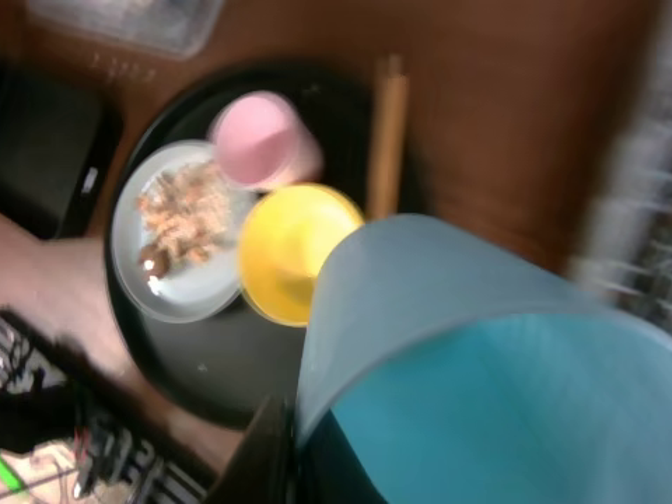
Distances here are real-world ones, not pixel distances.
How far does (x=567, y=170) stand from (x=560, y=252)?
0.065 meters

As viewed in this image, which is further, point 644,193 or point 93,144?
point 93,144

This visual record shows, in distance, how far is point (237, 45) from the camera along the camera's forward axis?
0.482m

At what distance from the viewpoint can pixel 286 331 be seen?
1.421 feet

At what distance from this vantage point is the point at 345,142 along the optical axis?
16.90 inches

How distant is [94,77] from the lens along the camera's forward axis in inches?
21.63

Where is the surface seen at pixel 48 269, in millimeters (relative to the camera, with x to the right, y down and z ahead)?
(-371, 23, 552)

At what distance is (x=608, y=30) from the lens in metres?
0.369

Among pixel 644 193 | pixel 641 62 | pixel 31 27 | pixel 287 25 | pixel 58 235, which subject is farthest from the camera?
pixel 31 27

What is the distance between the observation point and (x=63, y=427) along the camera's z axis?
0.461 meters

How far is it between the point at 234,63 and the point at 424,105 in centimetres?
21.4

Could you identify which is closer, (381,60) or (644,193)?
(644,193)

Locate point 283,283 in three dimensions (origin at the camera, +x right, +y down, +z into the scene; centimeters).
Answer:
(-5.0, 3.0, 42.4)

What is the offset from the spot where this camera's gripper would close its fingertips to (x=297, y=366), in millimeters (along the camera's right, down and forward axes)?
(-28, 73, 332)

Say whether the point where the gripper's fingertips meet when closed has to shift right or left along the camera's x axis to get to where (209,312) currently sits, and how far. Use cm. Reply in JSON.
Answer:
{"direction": "left", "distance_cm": 11.9}

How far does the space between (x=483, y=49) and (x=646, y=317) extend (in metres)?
0.244

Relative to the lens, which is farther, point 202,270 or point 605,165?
point 202,270

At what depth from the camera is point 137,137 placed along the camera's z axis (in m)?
0.519

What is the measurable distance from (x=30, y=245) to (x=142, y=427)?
292 millimetres

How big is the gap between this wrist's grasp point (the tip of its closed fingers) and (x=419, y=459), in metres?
0.059

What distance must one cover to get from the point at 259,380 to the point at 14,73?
537mm

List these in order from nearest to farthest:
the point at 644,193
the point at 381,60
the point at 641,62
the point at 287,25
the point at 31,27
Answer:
the point at 644,193 < the point at 641,62 < the point at 381,60 < the point at 287,25 < the point at 31,27

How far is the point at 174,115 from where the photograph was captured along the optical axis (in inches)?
19.18

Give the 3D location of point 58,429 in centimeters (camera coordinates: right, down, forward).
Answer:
(-29.4, 18.8, 45.3)

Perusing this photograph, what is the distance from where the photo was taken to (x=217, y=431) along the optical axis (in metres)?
0.455

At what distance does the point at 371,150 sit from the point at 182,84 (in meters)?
0.243

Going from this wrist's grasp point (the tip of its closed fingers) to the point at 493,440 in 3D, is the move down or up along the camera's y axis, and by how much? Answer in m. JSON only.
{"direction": "down", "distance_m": 0.020}
